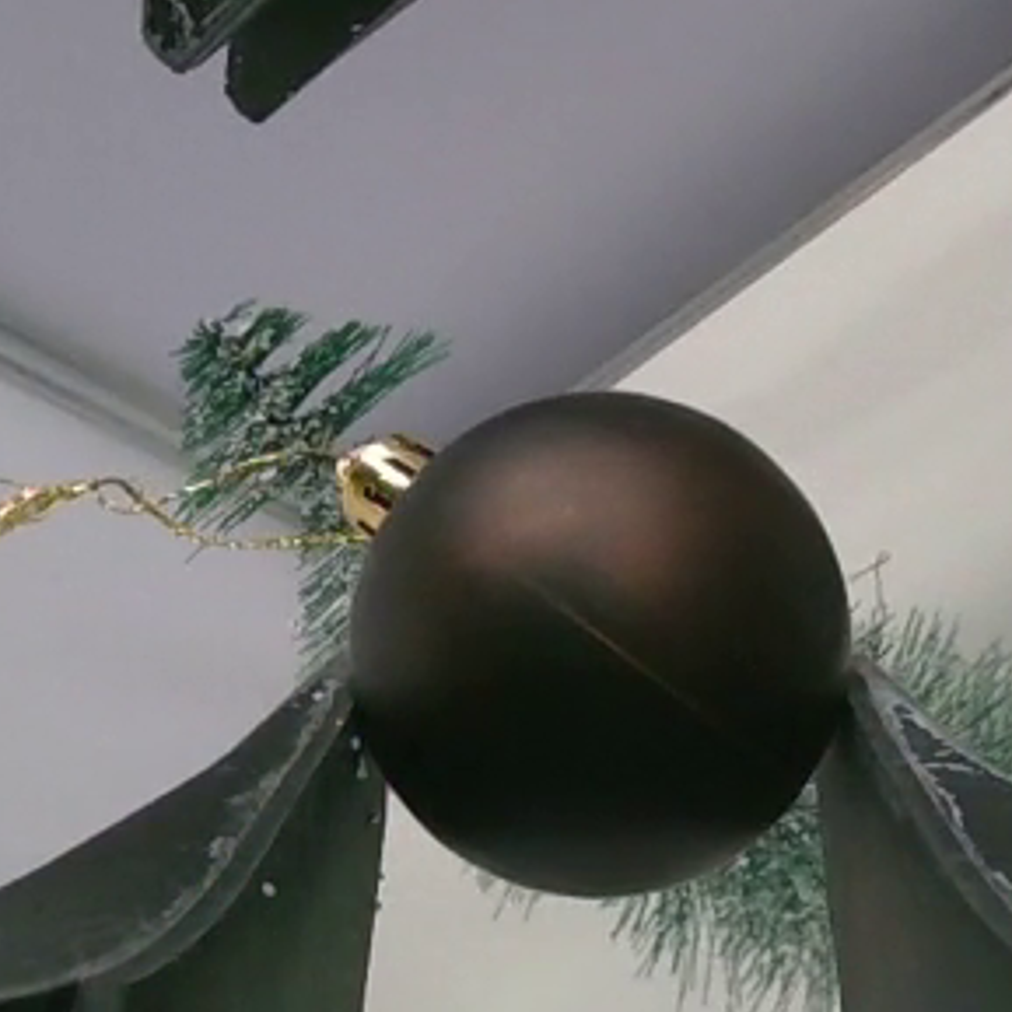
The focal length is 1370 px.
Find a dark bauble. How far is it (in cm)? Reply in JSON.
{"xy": [604, 604], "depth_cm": 12.1}
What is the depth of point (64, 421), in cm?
97.8
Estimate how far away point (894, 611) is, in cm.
67.8
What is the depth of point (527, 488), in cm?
12.6
